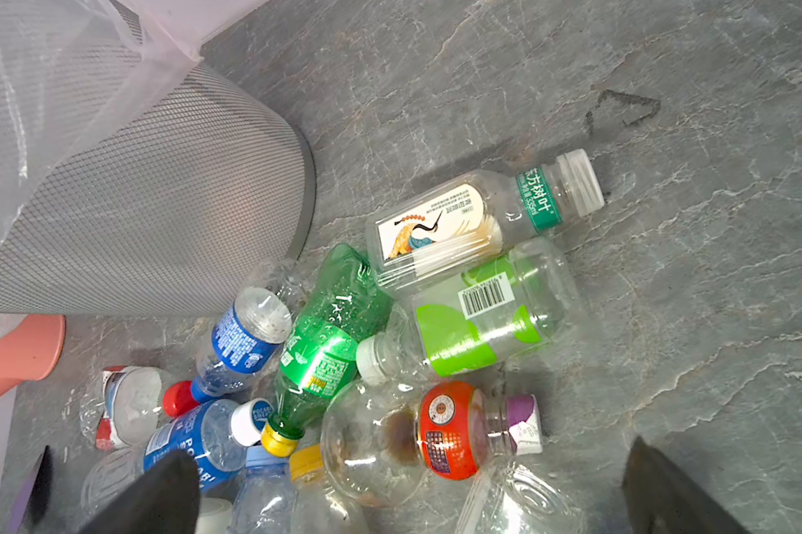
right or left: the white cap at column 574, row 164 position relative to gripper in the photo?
Right

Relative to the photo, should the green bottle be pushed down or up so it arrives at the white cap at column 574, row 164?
Up

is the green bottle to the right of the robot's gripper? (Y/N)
N

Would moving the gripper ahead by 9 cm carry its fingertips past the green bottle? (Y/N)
N

